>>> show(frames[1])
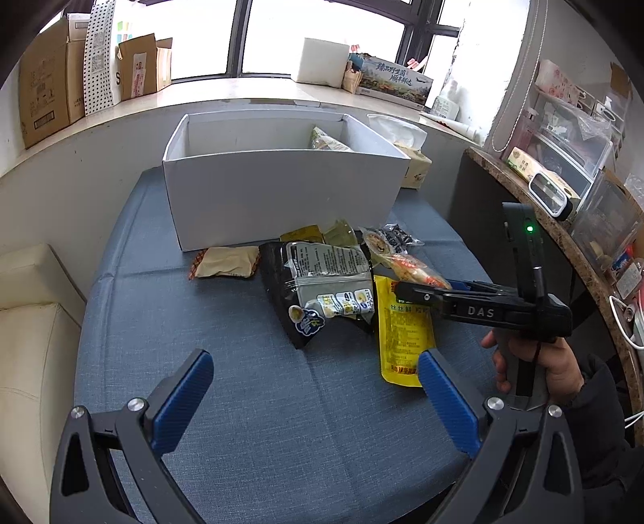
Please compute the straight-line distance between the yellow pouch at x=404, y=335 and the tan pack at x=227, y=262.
191mm.

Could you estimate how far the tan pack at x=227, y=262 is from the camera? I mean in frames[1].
240mm.

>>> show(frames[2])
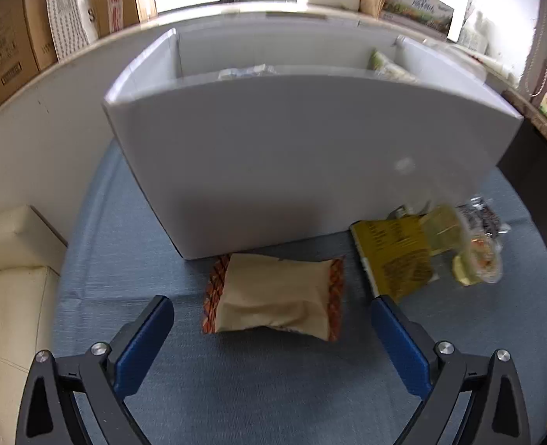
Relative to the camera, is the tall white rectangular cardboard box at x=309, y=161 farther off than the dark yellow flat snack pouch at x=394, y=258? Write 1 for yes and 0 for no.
0

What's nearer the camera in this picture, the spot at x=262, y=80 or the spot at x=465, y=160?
The spot at x=262, y=80.

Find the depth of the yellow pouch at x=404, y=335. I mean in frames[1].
228mm.

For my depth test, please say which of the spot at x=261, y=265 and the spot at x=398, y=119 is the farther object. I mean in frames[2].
The spot at x=261, y=265.

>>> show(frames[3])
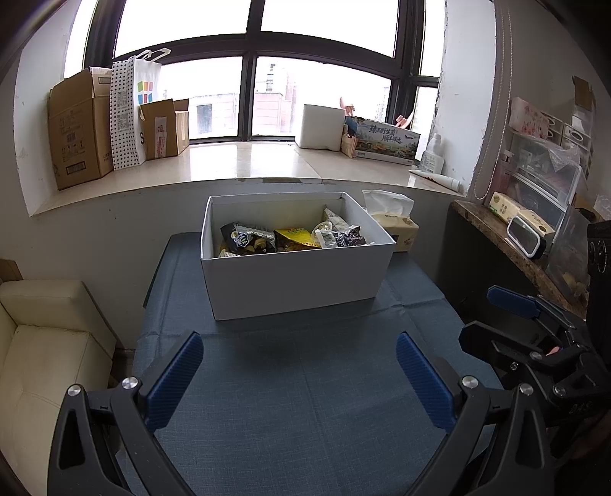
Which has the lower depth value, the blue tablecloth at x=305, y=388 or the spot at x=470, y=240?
The blue tablecloth at x=305, y=388.

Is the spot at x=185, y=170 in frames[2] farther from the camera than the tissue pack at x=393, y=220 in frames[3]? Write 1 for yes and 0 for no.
0

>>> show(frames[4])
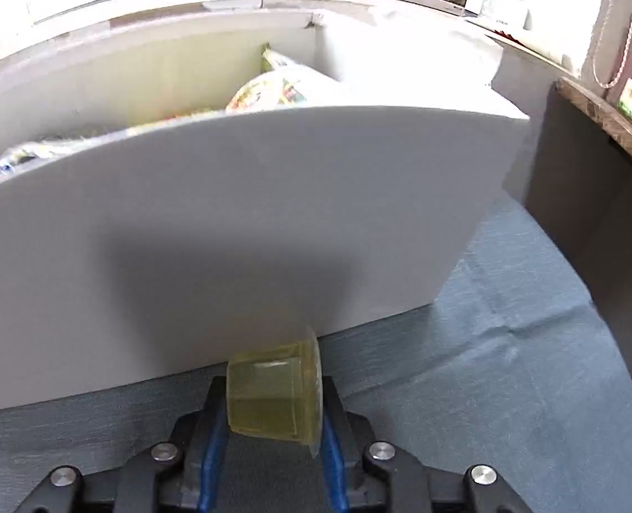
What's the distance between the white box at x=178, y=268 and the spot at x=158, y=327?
32mm.

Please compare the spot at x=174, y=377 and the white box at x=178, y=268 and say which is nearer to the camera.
The white box at x=178, y=268.

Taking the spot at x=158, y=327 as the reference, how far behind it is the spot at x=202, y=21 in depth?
88mm.

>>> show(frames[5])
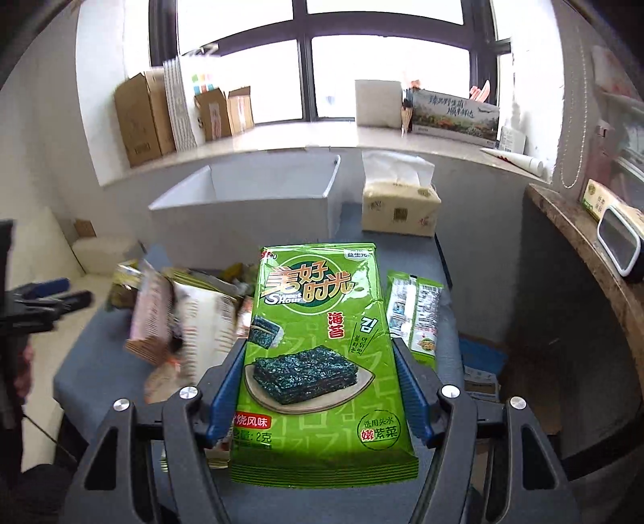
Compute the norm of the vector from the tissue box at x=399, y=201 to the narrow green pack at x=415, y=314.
207mm.

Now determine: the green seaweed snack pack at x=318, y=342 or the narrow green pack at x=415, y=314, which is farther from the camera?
The narrow green pack.

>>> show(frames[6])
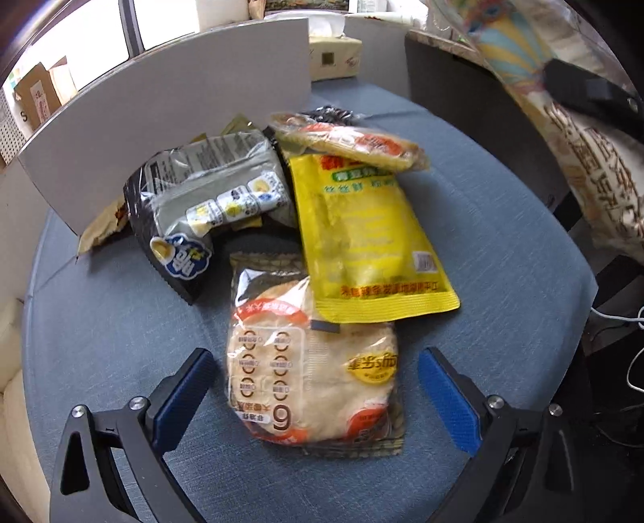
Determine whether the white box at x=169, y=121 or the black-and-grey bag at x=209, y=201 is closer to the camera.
The black-and-grey bag.

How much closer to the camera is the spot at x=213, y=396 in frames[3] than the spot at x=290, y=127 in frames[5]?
552mm.

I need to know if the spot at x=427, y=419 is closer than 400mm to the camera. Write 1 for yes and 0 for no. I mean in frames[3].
1

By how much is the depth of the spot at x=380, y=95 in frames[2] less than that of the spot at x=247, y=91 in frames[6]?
85mm.

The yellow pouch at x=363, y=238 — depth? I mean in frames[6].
125mm.

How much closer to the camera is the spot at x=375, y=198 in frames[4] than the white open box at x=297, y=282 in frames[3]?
230mm.

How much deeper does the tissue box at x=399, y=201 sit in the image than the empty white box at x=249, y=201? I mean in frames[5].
93mm.

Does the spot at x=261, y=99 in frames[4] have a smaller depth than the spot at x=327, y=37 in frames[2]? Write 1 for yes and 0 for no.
1

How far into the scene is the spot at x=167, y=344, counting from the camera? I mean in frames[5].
239mm.

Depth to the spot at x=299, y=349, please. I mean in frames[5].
110mm.

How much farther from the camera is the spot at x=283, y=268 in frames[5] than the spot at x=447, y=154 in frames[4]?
42mm.

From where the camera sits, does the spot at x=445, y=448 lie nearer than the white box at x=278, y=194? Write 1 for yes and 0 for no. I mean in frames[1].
1

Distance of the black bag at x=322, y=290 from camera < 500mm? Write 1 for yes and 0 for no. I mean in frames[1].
1

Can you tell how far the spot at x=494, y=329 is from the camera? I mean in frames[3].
93mm.

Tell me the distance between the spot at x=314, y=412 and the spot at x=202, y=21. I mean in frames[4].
259mm.

